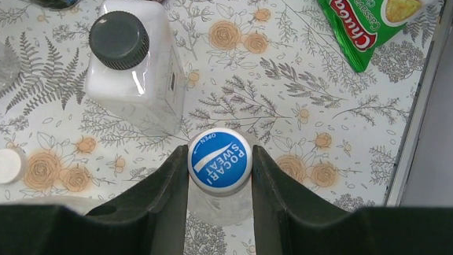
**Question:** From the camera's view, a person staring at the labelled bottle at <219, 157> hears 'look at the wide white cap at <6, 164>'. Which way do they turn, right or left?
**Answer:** Left.

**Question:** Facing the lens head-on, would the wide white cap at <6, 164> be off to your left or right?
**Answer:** Right.

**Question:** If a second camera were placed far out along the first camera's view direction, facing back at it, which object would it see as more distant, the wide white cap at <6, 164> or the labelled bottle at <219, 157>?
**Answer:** The labelled bottle.

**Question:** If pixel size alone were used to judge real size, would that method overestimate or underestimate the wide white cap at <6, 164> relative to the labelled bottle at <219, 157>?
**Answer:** Underestimate.

